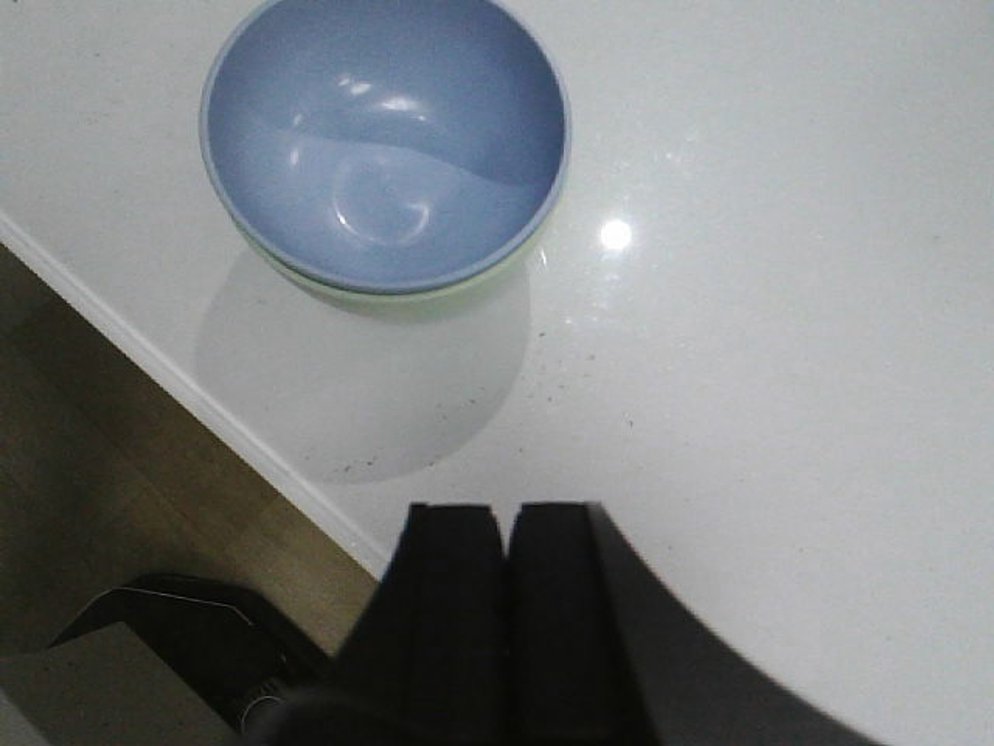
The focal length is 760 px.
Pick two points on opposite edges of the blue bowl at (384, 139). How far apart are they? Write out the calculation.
Actual size ≈ 13.2 cm
Edges: (202, 147), (567, 147)
Size in the image = 567 - 202 = 365 px
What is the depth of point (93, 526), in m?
0.987
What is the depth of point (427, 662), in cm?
8.0
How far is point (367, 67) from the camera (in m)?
0.329
